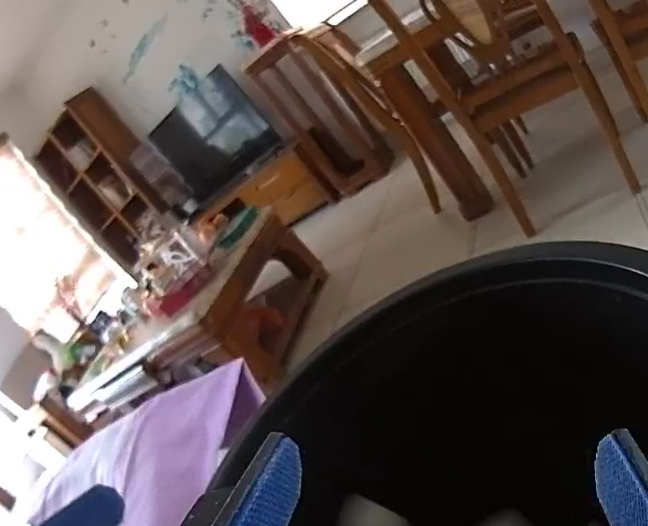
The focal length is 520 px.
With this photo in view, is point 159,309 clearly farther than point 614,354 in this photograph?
Yes

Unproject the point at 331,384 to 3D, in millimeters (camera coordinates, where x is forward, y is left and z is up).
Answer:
(292, -4, -69)

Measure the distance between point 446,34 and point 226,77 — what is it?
237.7cm

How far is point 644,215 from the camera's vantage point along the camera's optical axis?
52.78 inches

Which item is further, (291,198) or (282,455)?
(291,198)

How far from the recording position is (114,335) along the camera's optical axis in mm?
2582

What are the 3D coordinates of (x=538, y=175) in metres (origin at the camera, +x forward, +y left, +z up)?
(1.957, -0.849, 0.368)

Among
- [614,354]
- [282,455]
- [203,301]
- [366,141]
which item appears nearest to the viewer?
[282,455]

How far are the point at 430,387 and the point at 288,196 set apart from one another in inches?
131.38

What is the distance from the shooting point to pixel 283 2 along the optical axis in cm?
338.7

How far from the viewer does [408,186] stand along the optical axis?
2.82 m

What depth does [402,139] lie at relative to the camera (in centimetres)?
215.5

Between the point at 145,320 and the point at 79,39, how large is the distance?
2942 millimetres

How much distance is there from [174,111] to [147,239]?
1147mm

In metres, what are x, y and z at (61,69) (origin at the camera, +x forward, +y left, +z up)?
(4.081, 2.460, 1.766)

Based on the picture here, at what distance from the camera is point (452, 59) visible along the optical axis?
1602mm

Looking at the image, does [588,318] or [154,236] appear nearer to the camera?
[588,318]

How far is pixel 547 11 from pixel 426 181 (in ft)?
3.53

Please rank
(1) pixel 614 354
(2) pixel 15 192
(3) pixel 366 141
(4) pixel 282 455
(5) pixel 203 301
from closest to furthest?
(4) pixel 282 455 < (1) pixel 614 354 < (5) pixel 203 301 < (3) pixel 366 141 < (2) pixel 15 192

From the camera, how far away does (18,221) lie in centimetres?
395.7

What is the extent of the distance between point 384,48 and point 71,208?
3621mm

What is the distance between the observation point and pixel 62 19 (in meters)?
3.79

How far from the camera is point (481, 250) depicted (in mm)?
1814
